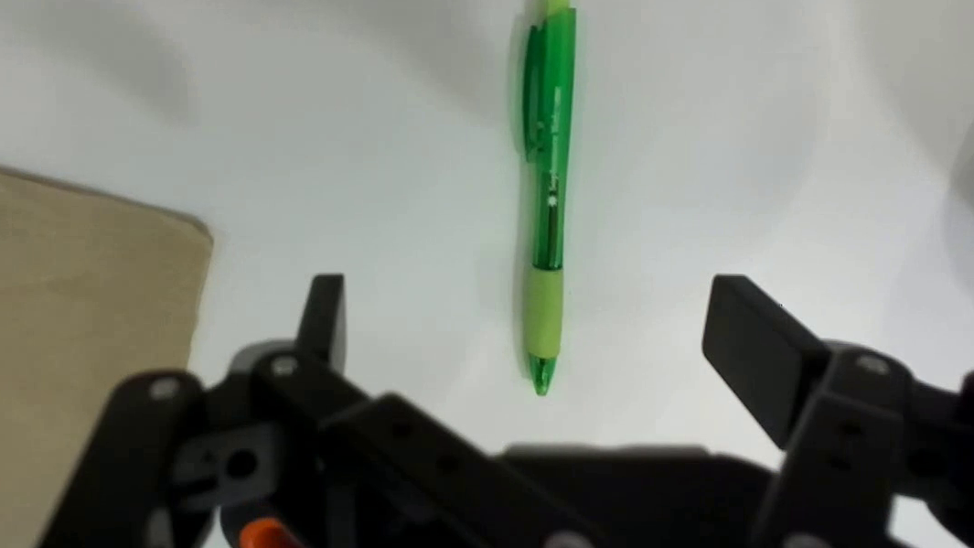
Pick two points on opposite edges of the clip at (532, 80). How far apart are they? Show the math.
True span ≈ 4.1 cm
Endpoints: (528, 162), (535, 26)
Apparent span = sqrt((535 - 528)^2 + (162 - 26)^2) = 136 px
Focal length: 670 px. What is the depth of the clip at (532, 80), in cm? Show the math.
Depth = focal length * true span / apparent span = 670 * 4.1 / 136 = 20.2 cm
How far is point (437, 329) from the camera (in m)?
0.24
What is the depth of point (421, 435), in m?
0.09
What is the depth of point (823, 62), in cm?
20.7
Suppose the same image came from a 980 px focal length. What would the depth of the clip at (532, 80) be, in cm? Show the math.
Depth = focal length * true span / apparent span = 980 * 4.1 / 136 = 29.5 cm
